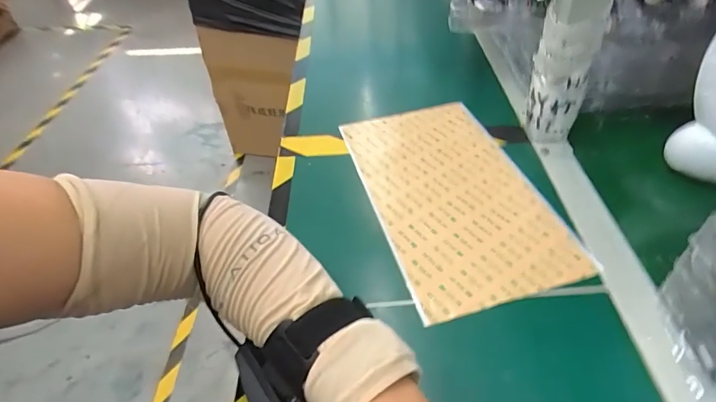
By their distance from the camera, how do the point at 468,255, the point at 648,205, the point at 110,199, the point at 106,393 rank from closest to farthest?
the point at 110,199 → the point at 468,255 → the point at 648,205 → the point at 106,393

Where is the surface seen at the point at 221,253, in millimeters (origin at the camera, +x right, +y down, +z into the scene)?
(-87, 34, 287)

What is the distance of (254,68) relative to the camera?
5.429 feet

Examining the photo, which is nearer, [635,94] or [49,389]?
[635,94]

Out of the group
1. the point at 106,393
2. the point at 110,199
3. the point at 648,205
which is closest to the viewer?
the point at 110,199

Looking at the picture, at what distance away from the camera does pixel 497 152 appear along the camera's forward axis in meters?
0.50

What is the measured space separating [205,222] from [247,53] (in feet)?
4.78

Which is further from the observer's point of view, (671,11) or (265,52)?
(265,52)

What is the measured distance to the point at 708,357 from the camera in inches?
11.78

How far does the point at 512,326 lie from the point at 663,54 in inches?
16.07

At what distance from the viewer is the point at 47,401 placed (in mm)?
1108

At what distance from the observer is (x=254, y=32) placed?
152.8 centimetres

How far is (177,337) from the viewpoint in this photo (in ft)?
4.00

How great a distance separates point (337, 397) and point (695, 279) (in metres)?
0.26

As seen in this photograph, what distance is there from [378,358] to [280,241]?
107 millimetres

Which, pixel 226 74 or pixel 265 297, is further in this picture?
pixel 226 74

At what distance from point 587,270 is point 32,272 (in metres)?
0.38

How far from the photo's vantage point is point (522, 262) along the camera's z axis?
37.4 centimetres

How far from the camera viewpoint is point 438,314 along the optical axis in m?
0.34

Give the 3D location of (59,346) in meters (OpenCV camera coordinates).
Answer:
(-0.775, 0.382, 1.196)

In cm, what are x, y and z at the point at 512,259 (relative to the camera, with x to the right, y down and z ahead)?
(14.1, 5.3, 38.1)

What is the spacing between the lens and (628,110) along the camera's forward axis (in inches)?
21.06

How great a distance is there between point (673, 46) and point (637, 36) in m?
0.04
